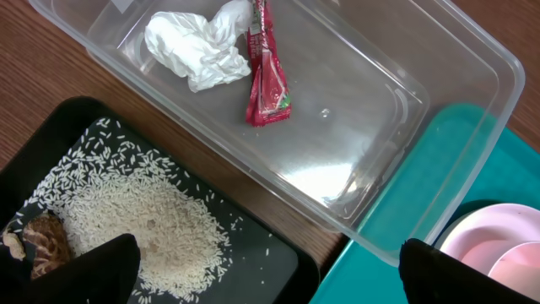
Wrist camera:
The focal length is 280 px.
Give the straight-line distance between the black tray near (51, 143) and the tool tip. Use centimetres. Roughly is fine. 24
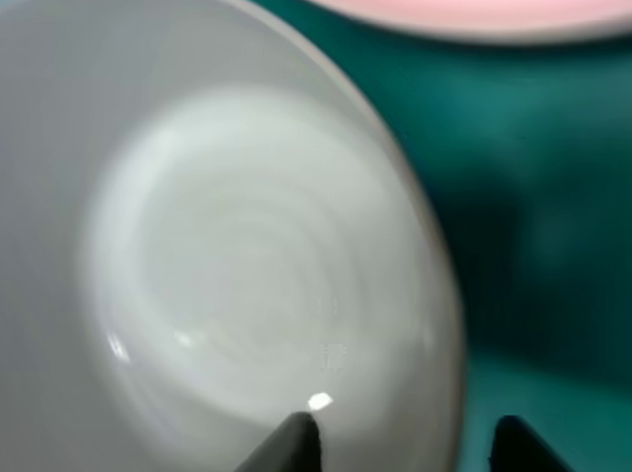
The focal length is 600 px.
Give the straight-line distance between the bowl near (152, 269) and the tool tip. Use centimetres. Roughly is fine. 8
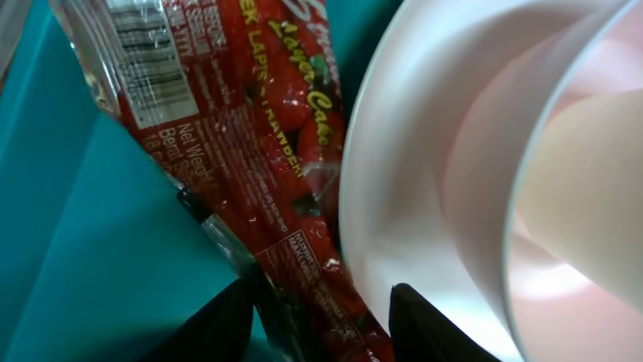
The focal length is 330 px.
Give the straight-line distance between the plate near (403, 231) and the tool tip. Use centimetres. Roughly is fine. 4
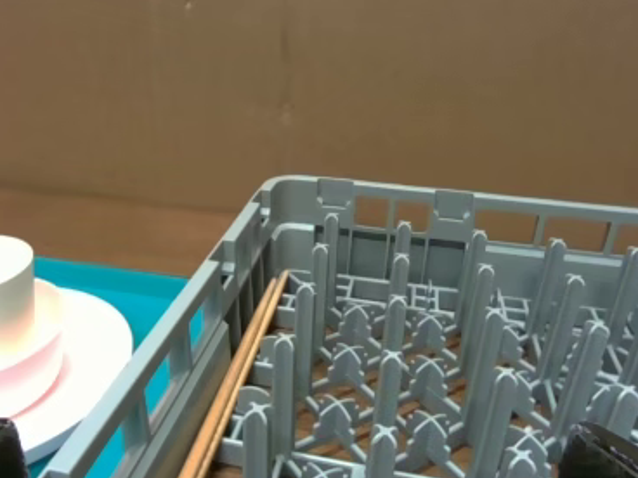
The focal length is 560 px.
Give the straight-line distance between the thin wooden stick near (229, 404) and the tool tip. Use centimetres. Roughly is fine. 23
